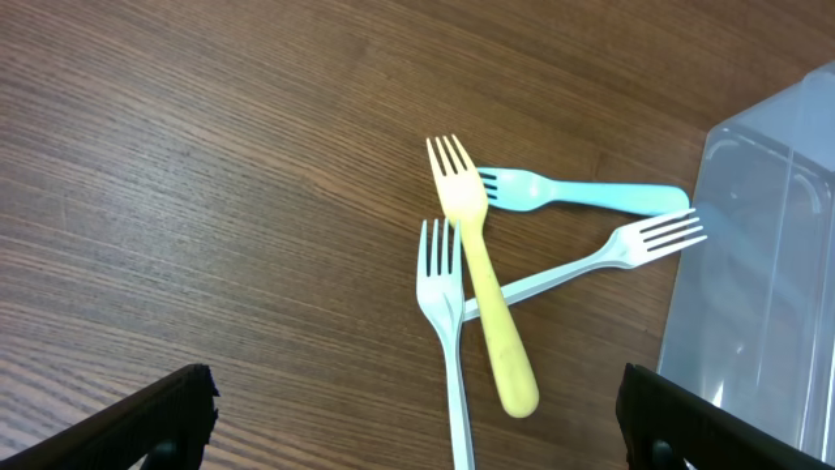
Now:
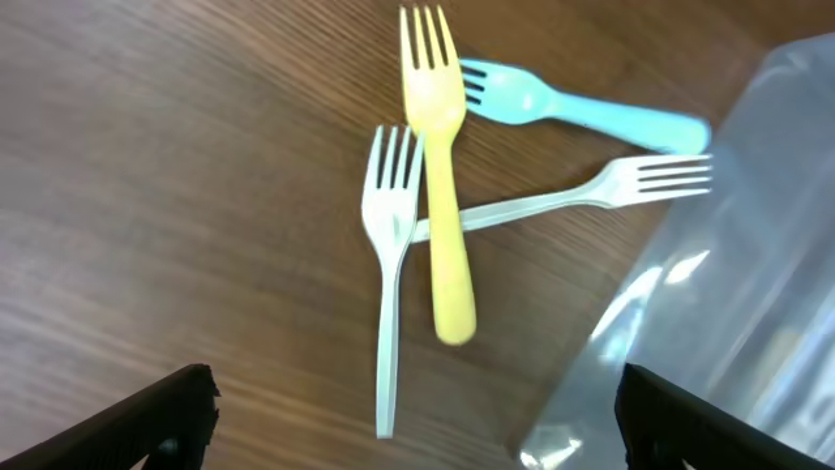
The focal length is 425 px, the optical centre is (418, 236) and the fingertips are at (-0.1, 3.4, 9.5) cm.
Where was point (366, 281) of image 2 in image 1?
[430, 363]
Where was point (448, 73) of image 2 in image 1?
[469, 176]
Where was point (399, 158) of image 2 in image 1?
[442, 247]
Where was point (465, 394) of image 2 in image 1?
out of view
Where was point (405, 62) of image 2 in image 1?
[435, 172]
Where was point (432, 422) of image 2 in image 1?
out of view
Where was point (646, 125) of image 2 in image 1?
[634, 197]
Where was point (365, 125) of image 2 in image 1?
[410, 228]
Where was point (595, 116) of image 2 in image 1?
[591, 195]
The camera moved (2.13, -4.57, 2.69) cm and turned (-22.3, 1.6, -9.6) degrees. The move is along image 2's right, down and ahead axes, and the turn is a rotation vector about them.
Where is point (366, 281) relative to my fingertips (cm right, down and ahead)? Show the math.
In image 1: (430, 363)
Lens distortion: small
With the camera's turn undone = (430, 363) rotated by (22.3, -1.6, 9.6) degrees = (411, 194)
Disparity in y = 194 - 281 = -87 px
Pixels from centre = 194 - 236 = -42 px
Depth = (focal length × move down - pixels from centre × move ahead) / disparity = (425 × (-4.57) - (-42) × 2.69) / (-87) = (-1942.25 - (-112.98)) / (-87) = -1829.27 / (-87) = 21.0 cm
Right of the camera = (x - centre x) × depth / focal length = (366 - 418) × 21.0 / 425 = -2.6 cm
Down from the camera = (y - centre y) × depth / focal length = (281 - 236) × 21.0 / 425 = 2.2 cm
From the fingertips = (right, down, depth) - fingertips = (-2.6, 2.2, 21.0) - (-0.1, 3.4, 9.5) = (-2.5, -1.2, 11.5) cm
If I closed now, would that point be between the fingertips? no
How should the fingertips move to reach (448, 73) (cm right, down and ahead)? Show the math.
In image 1: (469, 176)
Lens distortion: small
With the camera's turn undone = (469, 176) rotated by (22.3, -1.6, 9.6) degrees = (489, -1)
Disparity in y = -1 - 73 = -74 px
Pixels from centre = -1 - 236 = -237 px
Depth = (focal length × move down - pixels from centre × move ahead) / disparity = (425 × (-4.57) - (-237) × 2.69) / (-74) = (-1942.25 - (-637.53)) / (-74) = -1304.72 / (-74) = 17.6 cm
Right of the camera = (x - centre x) × depth / focal length = (448 - 418) × 17.6 / 425 = 1.2 cm
Down from the camera = (y - centre y) × depth / focal length = (73 - 236) × 17.6 / 425 = -6.8 cm
From the fingertips = (right, down, depth) - fingertips = (1.2, -6.8, 17.6) - (-0.1, 3.4, 9.5) = (1.3, -10.2, 8.1) cm
If I closed now, would that point be between the fingertips? no
